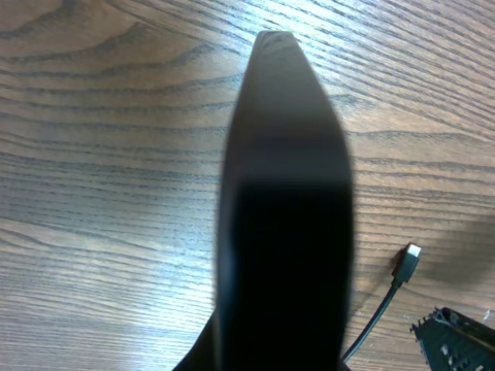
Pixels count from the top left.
> Looking at the image, is the small connector near [405, 264] situated on the gripper's left or right?
right
> How much more must the gripper move forward for its fingers to be level with the small connector near [405, 264]?
around 12.0 cm
